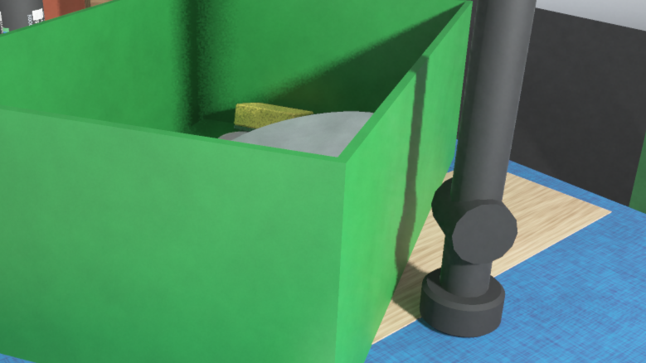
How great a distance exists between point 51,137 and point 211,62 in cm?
62.4

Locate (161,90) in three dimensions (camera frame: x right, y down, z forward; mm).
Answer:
(-222, -125, 1031)

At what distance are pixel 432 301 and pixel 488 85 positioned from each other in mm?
202

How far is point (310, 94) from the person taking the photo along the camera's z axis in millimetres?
1100

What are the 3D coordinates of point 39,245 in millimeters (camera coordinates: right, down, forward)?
(-214, 49, 567)

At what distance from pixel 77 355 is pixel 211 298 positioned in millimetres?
144

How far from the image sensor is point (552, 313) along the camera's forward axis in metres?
0.715

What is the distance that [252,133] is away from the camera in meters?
0.981

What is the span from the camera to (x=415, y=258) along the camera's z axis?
31.49 inches

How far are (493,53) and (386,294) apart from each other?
24.2 centimetres

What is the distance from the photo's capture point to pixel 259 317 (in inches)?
20.81

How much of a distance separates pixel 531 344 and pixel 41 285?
0.418 m

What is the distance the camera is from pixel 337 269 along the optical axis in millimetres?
493

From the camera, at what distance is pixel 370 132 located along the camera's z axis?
515 millimetres

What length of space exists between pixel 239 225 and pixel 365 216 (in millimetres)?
96

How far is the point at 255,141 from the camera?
95.9 cm

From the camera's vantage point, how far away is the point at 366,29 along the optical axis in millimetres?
1037

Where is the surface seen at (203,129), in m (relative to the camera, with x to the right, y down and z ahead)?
(-0.179, -0.078, 1.127)
